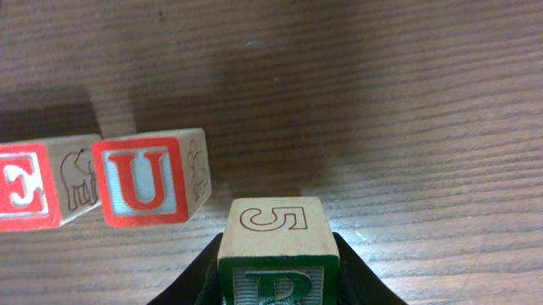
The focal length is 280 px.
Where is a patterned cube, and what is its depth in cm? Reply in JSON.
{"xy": [47, 177], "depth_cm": 9.3}
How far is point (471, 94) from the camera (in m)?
0.113
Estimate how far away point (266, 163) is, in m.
0.120
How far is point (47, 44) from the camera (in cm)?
11.4
